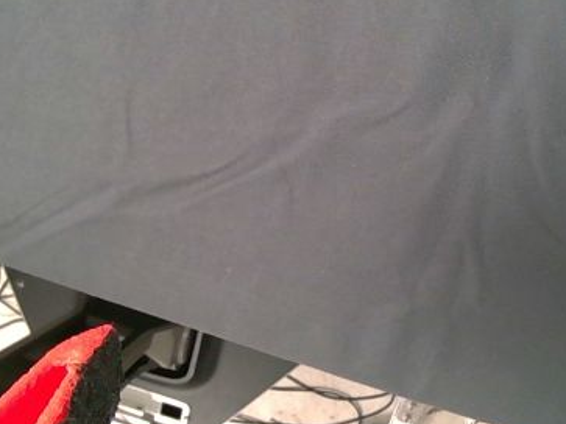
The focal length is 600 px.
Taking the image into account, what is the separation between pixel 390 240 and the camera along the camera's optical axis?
10.75 inches

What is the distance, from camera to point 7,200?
0.305m

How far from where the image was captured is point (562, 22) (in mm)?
226

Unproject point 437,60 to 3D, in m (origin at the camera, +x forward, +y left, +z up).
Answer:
(0.240, -0.063, 0.062)

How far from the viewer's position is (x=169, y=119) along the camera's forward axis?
273 mm

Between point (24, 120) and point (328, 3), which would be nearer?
point (328, 3)

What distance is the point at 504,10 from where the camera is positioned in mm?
228

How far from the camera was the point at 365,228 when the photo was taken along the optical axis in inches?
10.76

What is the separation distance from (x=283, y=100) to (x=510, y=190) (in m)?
0.105

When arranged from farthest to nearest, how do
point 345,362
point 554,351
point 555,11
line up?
point 345,362, point 554,351, point 555,11

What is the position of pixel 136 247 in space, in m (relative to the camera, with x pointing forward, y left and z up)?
(0.300, 0.072, -0.017)

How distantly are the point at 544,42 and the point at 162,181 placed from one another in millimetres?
176

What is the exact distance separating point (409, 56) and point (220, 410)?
3.333ft

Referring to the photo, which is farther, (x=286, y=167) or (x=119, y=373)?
(x=286, y=167)

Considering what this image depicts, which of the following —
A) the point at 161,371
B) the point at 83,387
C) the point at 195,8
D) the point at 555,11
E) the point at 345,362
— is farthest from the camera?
the point at 161,371

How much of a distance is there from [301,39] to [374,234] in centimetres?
9.2

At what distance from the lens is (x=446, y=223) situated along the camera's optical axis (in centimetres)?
26.5

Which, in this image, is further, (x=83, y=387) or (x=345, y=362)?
(x=345, y=362)

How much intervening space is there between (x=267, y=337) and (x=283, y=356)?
0.51 inches

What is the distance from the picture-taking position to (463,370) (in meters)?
0.288

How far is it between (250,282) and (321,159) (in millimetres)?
73

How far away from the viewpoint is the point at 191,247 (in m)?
0.294

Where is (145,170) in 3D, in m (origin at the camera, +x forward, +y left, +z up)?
(0.284, 0.064, 0.019)
